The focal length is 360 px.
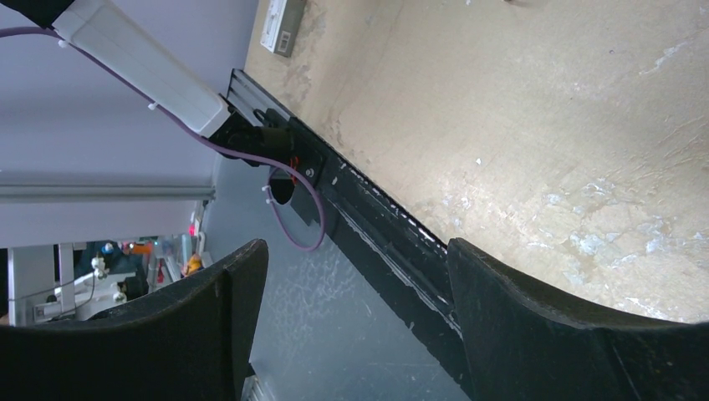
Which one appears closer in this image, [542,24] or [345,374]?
[542,24]

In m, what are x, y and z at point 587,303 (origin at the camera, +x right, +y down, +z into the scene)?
(0.052, 0.022, 0.082)

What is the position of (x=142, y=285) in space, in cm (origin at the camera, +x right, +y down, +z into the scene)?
(-93.2, 33.6, 153.3)

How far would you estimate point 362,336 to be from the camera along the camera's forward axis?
499mm

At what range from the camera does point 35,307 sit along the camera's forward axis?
935 millimetres

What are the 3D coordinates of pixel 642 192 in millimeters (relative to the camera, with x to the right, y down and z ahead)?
(212, -10, 270)

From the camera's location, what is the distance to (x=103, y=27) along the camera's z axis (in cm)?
36.7

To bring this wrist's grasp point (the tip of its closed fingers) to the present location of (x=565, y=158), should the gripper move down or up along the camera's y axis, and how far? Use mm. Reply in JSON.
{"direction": "up", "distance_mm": 56}

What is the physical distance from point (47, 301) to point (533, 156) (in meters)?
1.220

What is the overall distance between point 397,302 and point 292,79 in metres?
0.412

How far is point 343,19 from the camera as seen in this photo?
1.697ft

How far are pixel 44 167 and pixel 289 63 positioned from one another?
52.0 cm

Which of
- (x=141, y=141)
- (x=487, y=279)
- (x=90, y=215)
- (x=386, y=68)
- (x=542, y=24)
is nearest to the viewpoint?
(x=487, y=279)

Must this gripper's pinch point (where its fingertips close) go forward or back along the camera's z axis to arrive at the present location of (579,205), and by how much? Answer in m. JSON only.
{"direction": "forward", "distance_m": 0.153}

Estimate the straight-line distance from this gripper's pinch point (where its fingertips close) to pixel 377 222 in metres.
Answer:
0.326

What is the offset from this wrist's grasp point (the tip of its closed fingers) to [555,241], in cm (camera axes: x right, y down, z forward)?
(17.3, 1.5, 16.8)

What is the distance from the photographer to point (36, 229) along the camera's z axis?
770mm

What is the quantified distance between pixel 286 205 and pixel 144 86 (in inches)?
11.15

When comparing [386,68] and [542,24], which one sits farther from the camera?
[386,68]

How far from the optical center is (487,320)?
0.341 feet

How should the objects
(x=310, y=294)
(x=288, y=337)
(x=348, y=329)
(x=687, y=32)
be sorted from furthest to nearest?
(x=288, y=337), (x=310, y=294), (x=348, y=329), (x=687, y=32)

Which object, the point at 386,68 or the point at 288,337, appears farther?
the point at 288,337

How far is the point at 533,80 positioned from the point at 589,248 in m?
0.155

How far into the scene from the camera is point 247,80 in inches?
29.08

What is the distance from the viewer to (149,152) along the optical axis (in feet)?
2.555

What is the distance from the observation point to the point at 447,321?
39.4 centimetres

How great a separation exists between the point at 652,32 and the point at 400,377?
0.421m
